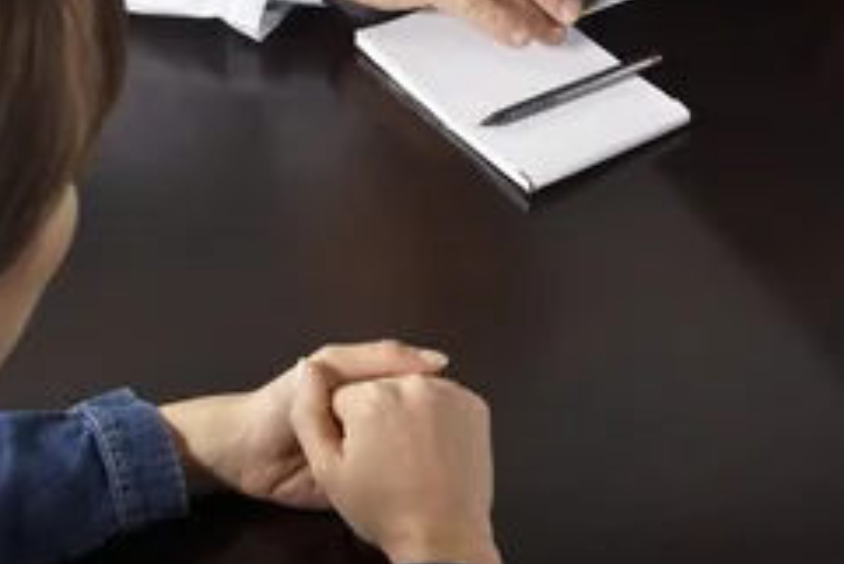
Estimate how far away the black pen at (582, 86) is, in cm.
129.2
